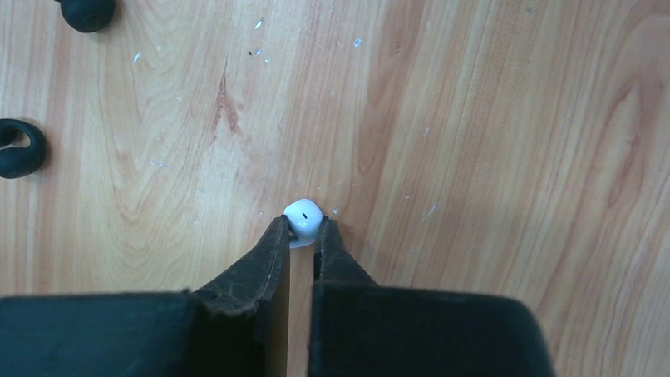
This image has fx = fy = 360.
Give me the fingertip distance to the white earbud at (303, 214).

About 0.7 cm from the white earbud at (303, 214).

